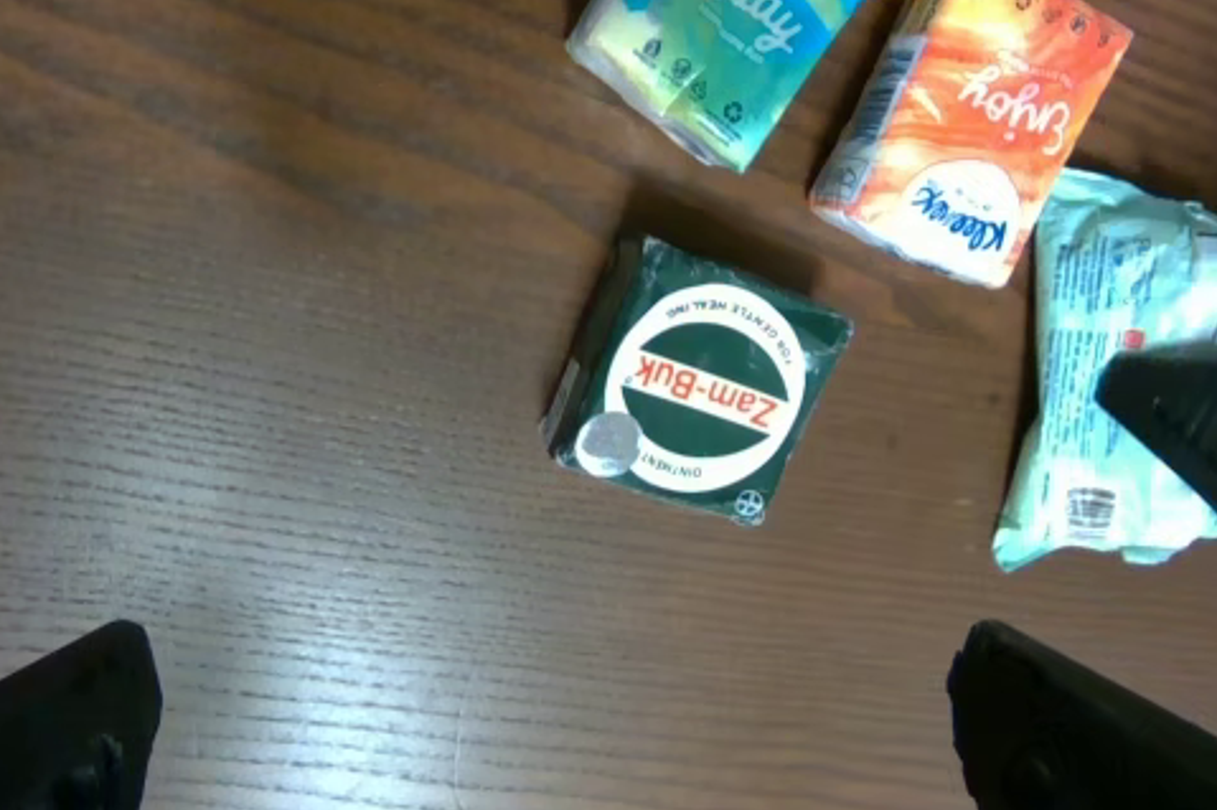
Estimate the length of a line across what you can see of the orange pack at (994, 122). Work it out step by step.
Real span ≈ 5.3 cm
Endpoints: (879, 65), (1065, 158)
Apparent span = √((1065 - 879)² + (158 - 65)²) = 208 px
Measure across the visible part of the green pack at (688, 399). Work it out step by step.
Real span ≈ 6.0 cm
Endpoints: (652, 494), (737, 273)
Apparent span = √((737 - 652)² + (494 - 273)²) = 237 px
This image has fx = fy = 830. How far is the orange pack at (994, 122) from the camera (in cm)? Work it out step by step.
Distance = focal length × real span / apparent span = 830 × 5.3 / 208 = 21.1 cm
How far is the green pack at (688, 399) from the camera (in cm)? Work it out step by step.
Distance = focal length × real span / apparent span = 830 × 6.0 / 237 = 21.0 cm
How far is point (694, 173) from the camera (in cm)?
22.3
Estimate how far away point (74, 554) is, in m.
0.209
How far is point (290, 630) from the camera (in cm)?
22.7
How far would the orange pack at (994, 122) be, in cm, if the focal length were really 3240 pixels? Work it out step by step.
Distance = focal length × real span / apparent span = 3240 × 5.3 / 208 = 82.6 cm
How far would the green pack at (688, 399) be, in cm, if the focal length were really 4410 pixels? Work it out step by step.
Distance = focal length × real span / apparent span = 4410 × 6.0 / 237 = 111.6 cm
